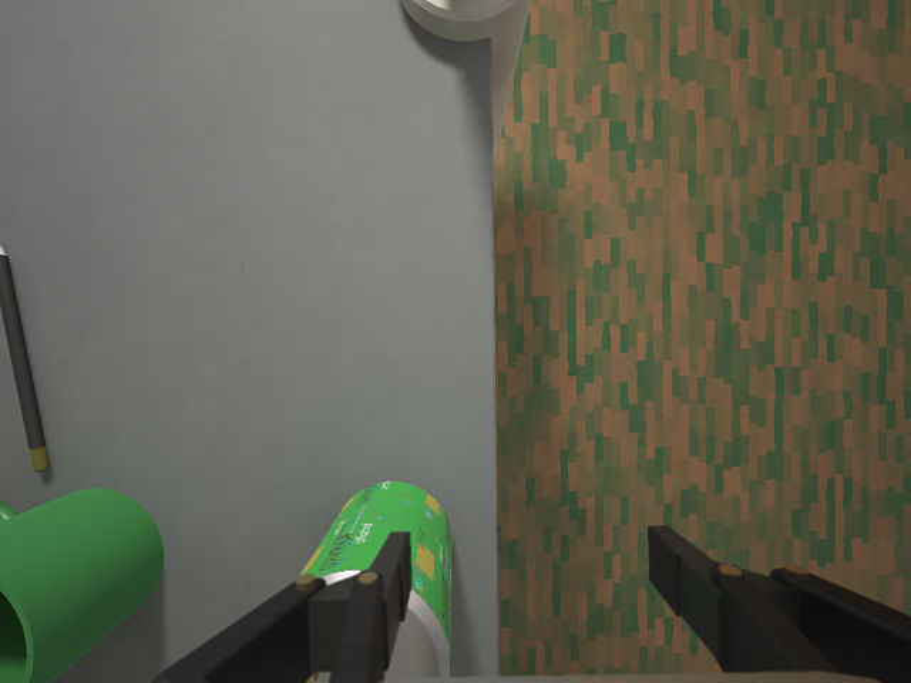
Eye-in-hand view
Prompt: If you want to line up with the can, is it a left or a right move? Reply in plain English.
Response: Relative to my fingers, the can is on my left.

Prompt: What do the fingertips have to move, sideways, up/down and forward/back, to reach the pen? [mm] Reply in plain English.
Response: The fingertips will meet the pen after a gripper-frame move of 293 mm left, 50 mm up and 122 mm forward.

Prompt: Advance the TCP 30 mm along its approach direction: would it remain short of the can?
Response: yep

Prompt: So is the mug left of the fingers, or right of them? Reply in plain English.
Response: Compared with the jaws, the mug is off to the left.

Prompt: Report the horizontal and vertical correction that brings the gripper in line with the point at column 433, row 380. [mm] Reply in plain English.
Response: The lateral and vertical move bringing the gripper in line with the point at column 433, row 380 is 40 mm left and 42 mm up.

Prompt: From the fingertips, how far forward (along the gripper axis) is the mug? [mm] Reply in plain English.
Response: The along-axis distance from the fingertips to the mug works out to 72 mm.

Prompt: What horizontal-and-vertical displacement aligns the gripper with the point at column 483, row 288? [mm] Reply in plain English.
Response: Lining up the fingers on the point at column 483, row 288 means moving them 9 mm left and 100 mm up.

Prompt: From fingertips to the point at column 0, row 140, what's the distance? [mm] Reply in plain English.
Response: Distance from the claw tips to the point at column 0, row 140 is estimated at 388 mm.

